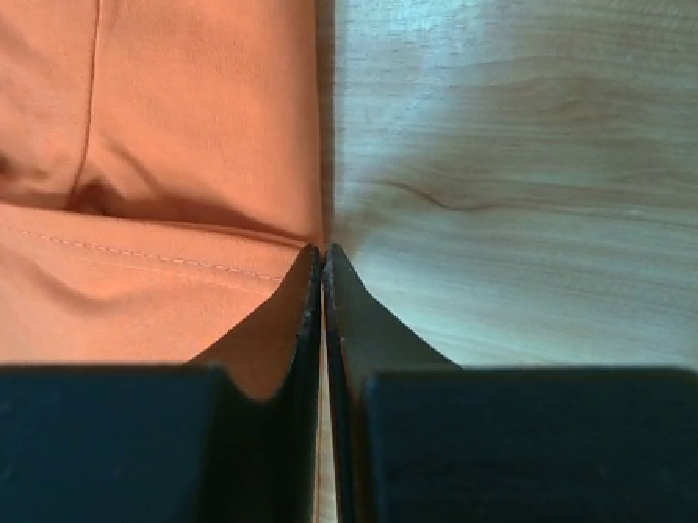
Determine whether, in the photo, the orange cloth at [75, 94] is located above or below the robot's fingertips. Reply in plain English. In the photo, the orange cloth at [75, 94] is above the robot's fingertips.
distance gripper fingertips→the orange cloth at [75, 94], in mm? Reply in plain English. The gap is 80 millimeters.
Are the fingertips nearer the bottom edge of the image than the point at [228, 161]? Yes.
